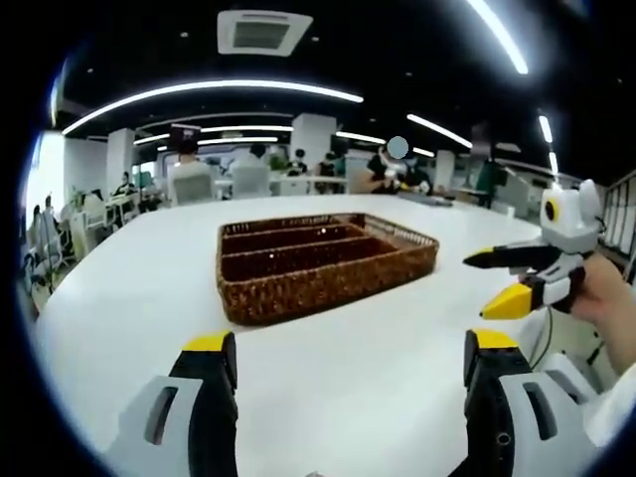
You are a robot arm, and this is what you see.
(1) Which lies at a shorter distance from the camera: the spot at pixel [300, 204] or the broad white table at [327, 369]?
Solution: broad white table at [327, 369]
(2) Estimate depth: the spot at pixel [314, 256]. I need it in meters. Just the number.
Solution: 0.311
(3) Does the spot at pixel [188, 302] lie beyond 0.1 m of the camera? True or false?
Solution: true
(4) Tell me the distance from the viewpoint to the spot at pixel [403, 250]. I need it in meters. Just the number.
Solution: 0.290
(5) For the spot at pixel [223, 250] and the spot at pixel [258, 310], whose distance to the camera is larger?
Solution: spot at pixel [223, 250]
(6) Compute the depth of the spot at pixel [219, 224] in camera coordinates. I need it in meters. Just the number.
Solution: 0.545
(7) Using depth, how far is the spot at pixel [219, 224] from the broad white table at [327, 369], in meters? Just the number.
Solution: 0.545
